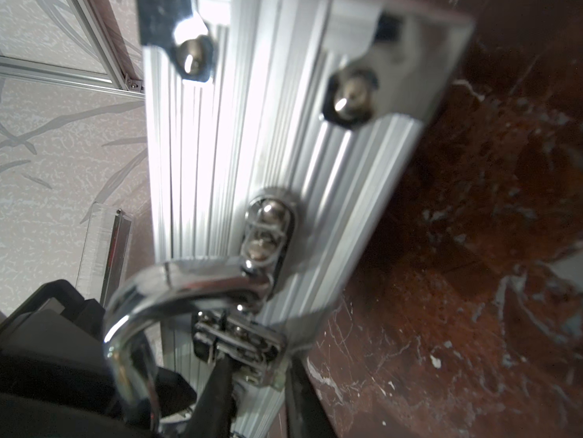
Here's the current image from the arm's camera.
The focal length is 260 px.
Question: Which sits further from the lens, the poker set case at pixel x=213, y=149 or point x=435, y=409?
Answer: Point x=435, y=409

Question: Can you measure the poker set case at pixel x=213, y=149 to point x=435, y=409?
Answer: 16.4 centimetres

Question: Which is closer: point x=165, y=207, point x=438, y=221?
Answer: Point x=165, y=207

